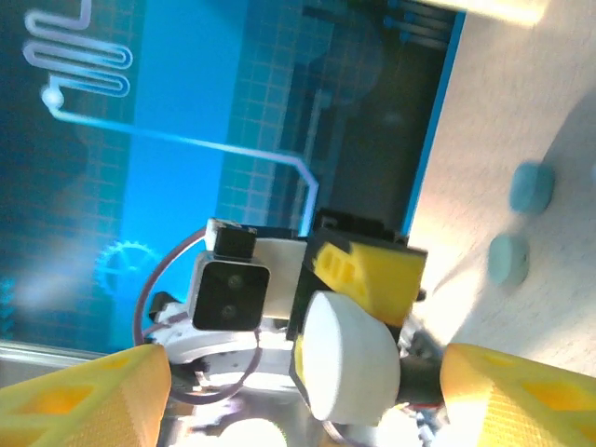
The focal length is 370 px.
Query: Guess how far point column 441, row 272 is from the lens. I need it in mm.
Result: 590 mm
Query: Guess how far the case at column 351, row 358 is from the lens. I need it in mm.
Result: 121 mm
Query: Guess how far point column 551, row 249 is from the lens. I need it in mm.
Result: 376 mm
